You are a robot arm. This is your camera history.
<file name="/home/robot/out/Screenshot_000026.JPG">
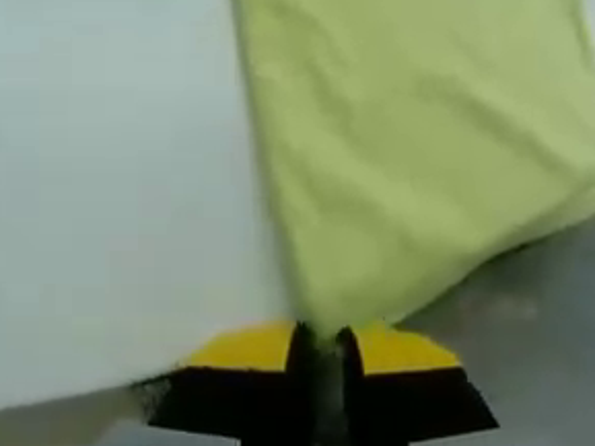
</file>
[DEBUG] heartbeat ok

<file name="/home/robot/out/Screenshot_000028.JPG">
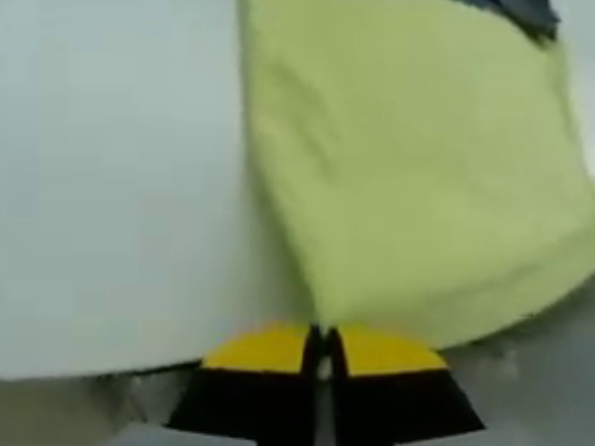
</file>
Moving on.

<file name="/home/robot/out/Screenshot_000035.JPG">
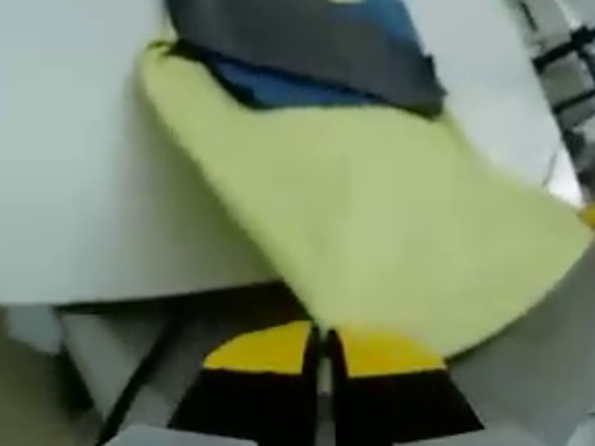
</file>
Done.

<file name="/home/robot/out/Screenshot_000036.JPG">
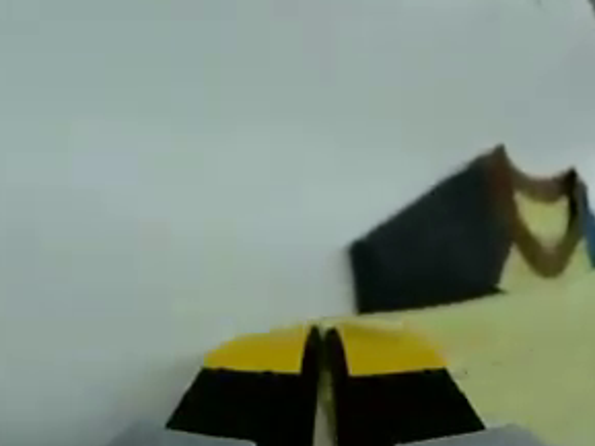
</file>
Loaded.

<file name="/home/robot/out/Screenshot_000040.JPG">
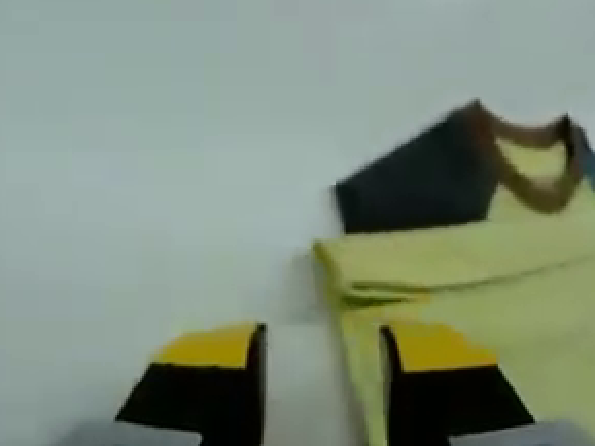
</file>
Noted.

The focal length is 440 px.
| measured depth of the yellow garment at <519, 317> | 20.3 cm |
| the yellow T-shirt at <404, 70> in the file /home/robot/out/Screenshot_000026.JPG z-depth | 15.8 cm |
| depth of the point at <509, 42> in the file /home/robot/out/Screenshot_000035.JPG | 77.5 cm |
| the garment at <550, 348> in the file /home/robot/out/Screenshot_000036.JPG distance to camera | 20.0 cm |
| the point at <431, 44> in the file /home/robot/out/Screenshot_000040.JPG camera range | 26.0 cm |
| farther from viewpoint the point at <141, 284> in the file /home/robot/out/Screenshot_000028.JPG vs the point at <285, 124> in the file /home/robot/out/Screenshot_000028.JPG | the point at <285, 124> in the file /home/robot/out/Screenshot_000028.JPG |
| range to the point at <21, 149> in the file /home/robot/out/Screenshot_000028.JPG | 10.8 cm |
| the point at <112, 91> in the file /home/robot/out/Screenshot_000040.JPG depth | 15.6 cm |
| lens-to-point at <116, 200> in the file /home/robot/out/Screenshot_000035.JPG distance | 22.0 cm |
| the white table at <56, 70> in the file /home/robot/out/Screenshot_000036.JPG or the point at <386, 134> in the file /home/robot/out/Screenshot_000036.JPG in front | the white table at <56, 70> in the file /home/robot/out/Screenshot_000036.JPG |
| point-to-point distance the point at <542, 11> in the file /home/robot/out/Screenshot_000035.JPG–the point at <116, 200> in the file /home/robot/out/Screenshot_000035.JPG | 517.7 cm |
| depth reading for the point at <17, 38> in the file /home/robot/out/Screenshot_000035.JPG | 19.7 cm |
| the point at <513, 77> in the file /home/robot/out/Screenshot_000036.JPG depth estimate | 27.9 cm |
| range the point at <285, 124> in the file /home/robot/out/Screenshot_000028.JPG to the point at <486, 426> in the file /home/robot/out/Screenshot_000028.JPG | 12.5 cm |
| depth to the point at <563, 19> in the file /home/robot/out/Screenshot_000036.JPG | 47.4 cm |
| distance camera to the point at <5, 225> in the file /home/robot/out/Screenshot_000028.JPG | 10.4 cm |
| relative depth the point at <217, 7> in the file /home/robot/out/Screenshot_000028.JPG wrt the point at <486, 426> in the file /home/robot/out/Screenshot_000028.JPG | 8.1 cm |
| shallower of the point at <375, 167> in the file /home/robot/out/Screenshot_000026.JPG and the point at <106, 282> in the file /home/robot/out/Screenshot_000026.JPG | the point at <106, 282> in the file /home/robot/out/Screenshot_000026.JPG |
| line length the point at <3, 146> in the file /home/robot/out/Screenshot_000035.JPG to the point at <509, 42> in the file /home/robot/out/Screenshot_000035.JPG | 90.0 cm |
